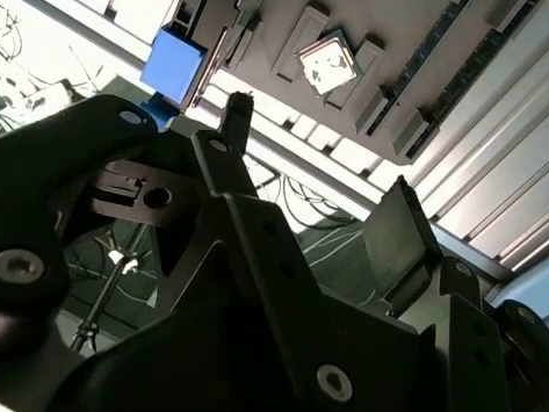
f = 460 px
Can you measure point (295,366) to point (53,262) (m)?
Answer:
0.039 m
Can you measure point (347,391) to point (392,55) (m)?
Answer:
0.305 m
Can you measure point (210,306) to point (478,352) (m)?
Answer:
0.053 m
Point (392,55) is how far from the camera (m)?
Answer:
0.330 m
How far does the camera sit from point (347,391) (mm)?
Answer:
69 mm
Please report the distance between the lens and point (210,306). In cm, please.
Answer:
7.9 cm
